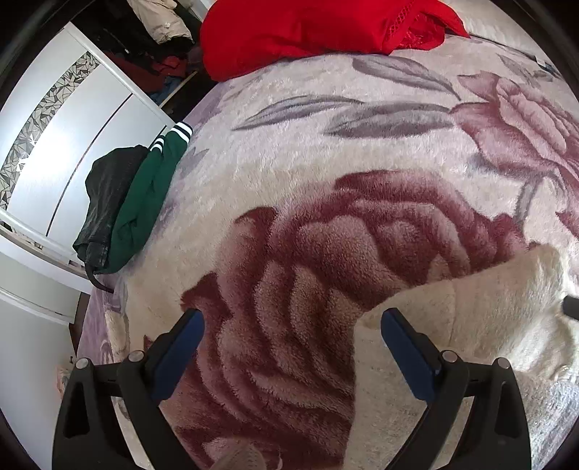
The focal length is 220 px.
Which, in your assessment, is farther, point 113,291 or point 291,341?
point 113,291

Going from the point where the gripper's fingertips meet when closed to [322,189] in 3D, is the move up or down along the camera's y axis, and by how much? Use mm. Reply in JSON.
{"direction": "up", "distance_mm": 100}

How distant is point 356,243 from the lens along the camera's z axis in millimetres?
198

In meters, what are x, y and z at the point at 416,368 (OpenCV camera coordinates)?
(0.050, 0.048, 0.068)

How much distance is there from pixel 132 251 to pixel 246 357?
0.309 m

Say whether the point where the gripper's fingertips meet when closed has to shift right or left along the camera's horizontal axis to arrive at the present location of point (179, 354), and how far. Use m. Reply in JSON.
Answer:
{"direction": "left", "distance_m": 0.048}

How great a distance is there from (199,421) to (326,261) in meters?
0.226

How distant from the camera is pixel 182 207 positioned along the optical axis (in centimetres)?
33.7

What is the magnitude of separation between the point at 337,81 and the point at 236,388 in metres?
0.502

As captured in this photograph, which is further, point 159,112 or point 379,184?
point 159,112

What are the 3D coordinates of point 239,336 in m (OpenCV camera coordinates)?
(-0.050, 0.087, 0.200)

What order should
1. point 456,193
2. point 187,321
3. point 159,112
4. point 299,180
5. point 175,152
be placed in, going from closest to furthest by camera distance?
point 187,321 → point 456,193 → point 299,180 → point 175,152 → point 159,112

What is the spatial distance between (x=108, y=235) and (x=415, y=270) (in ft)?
1.523

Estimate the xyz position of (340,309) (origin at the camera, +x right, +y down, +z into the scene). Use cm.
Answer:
(4.3, 5.2, 17.9)

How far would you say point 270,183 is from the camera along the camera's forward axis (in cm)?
27.0

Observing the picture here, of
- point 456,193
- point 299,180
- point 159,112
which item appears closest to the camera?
point 456,193

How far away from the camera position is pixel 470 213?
0.546 feet

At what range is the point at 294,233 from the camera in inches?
8.87

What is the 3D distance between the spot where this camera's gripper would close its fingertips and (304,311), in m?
0.064

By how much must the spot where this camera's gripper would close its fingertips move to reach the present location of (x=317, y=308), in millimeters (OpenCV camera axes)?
(24, 18, 55)

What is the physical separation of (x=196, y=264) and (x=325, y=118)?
0.920 ft

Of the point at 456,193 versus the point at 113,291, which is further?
the point at 113,291

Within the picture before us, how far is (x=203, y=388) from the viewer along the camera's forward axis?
18.9 cm

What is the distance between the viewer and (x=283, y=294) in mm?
203

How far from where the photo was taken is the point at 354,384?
0.150 m

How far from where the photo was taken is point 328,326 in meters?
0.177
